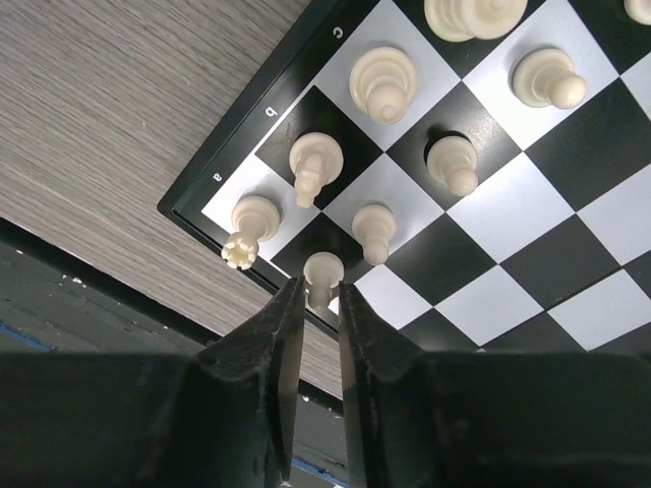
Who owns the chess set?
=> The photo can't show that.
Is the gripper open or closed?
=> The gripper is slightly open, with a narrow gap between its fingertips.
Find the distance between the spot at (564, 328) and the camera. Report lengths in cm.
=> 16.5
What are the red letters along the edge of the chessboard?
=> The letters are white, not red.
